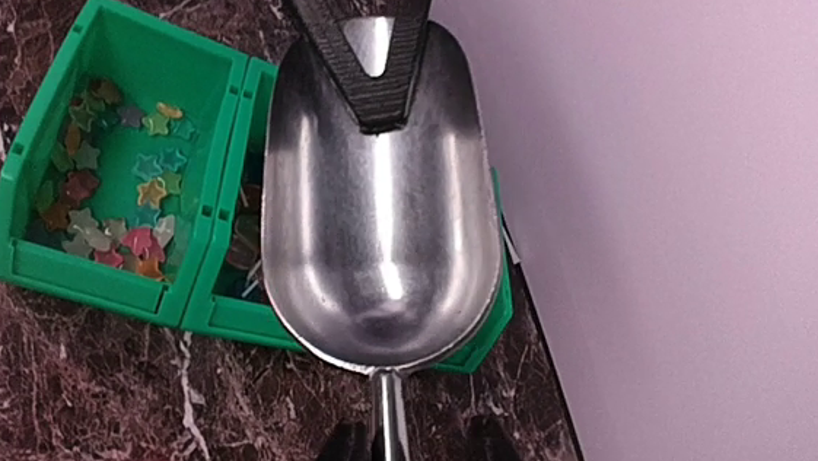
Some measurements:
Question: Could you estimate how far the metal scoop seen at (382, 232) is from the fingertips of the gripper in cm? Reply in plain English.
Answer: I estimate 6.3 cm.

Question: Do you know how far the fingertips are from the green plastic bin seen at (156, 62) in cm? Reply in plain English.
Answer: Close to 30.9 cm.

